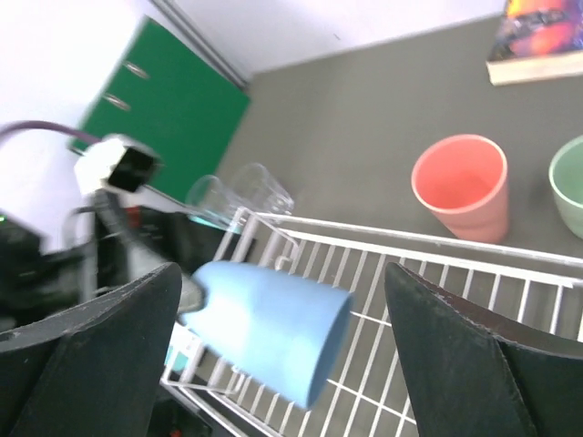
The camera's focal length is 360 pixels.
forward distance from the jaw tips along the gripper's pointing direction to the pink cup seen at (458, 177):
223 mm.
gripper tip distance to the sage green cup seen at (566, 170):
343 mm.
required lateral move for the pink cup seen at (458, 177):
Right.
